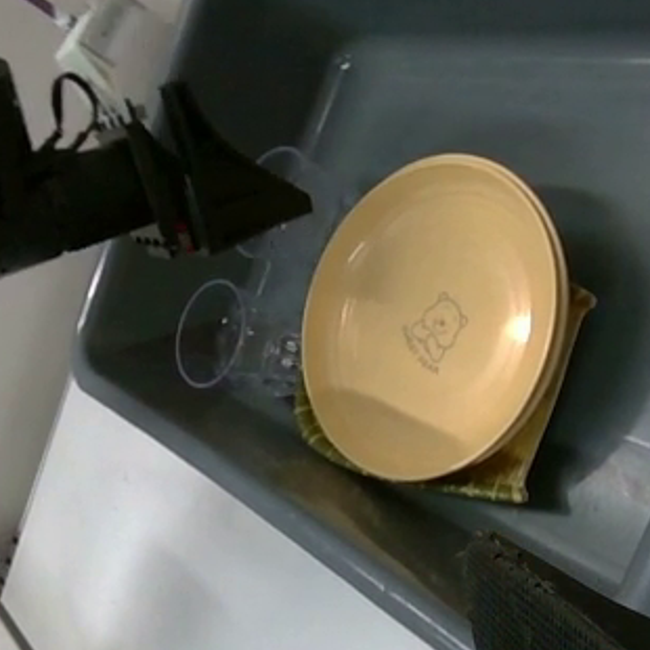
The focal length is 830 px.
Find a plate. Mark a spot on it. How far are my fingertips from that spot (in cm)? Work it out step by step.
Where the fingertips would meet: pixel (223, 542), depth ≈ 14.9 cm
Plate: pixel (435, 317), depth ≈ 52.4 cm
Ahead = object depth - fingertip depth = 52.4 - 14.9 = 37.5 cm
Right of the fingertips ≈ 12.0 cm
Down from the fingertips ≈ -9.5 cm
Total distance = √(ahead² + right² + down²) = √(37.5² + 12.0² + (-9.5)²) = 40.5 cm
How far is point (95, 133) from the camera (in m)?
0.521
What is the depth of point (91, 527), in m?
0.887
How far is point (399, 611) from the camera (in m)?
0.392
